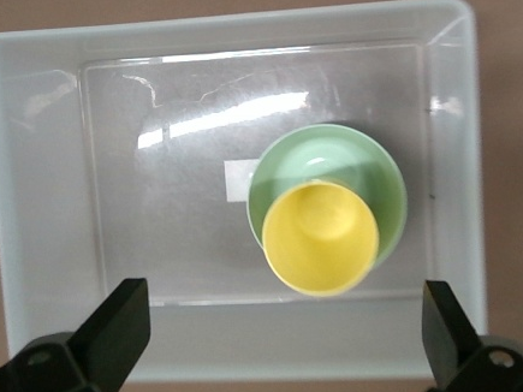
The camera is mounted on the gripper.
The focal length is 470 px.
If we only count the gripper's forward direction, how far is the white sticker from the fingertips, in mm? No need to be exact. Roughly 235 mm.
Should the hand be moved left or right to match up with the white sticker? Left.
